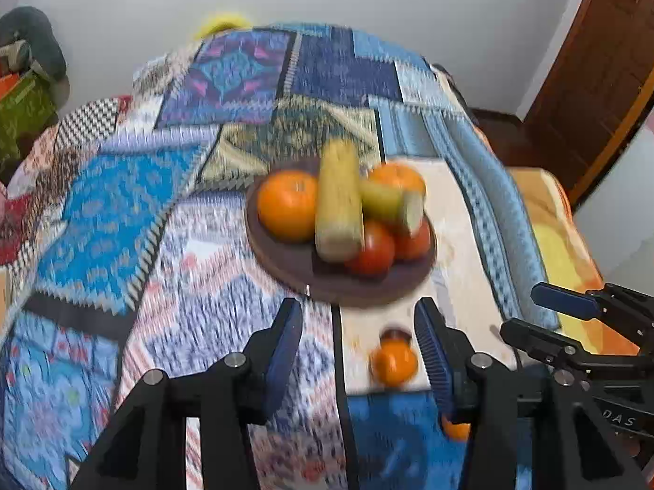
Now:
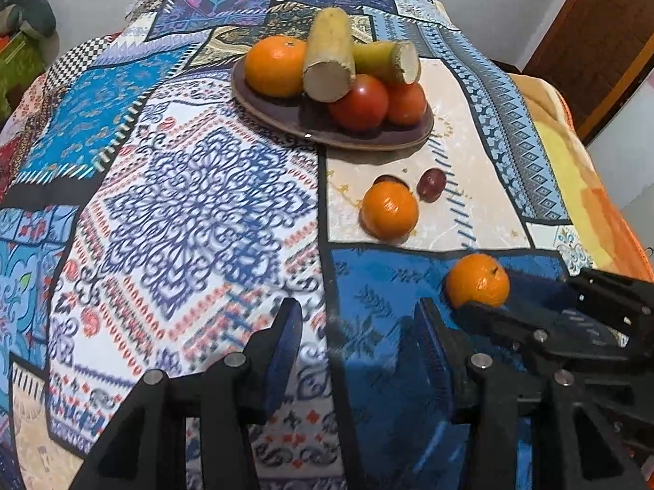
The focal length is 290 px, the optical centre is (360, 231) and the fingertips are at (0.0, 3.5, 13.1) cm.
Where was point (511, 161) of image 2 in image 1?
[508, 277]
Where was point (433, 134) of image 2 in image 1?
[435, 262]
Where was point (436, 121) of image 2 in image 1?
[439, 245]
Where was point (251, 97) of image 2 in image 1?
[266, 241]
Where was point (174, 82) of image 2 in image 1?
[188, 203]
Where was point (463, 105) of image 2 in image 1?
[465, 219]
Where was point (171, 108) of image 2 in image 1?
[189, 244]
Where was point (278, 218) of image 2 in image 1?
[303, 376]
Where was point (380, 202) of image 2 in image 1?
[387, 363]
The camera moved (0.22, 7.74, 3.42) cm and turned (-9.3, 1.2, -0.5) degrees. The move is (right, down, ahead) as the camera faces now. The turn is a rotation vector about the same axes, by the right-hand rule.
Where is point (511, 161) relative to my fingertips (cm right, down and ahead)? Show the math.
Same point in image 1: (508, 277)
Lens distortion: too large to triangulate
Depth ~ 26.7 cm
Right of the camera ~ 15.7 cm
Down from the camera ~ -7.3 cm
Offset = (right, down, depth) - fingertips = (15.7, -7.3, 26.7) - (0.0, 3.5, 13.1) = (15.7, -10.8, 13.6) cm
Would the fingertips close on that exact spot? no
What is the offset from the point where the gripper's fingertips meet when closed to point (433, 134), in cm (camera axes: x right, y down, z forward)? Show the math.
Same point in image 1: (435, 262)
Lens distortion: too large to triangulate
Depth ~ 25.6 cm
Right of the camera ~ 6.9 cm
Down from the camera ~ -9.1 cm
Offset = (right, down, depth) - fingertips = (6.9, -9.1, 25.6) - (0.0, 3.5, 13.1) = (6.9, -12.6, 12.5) cm
Would the fingertips close on that exact spot? no
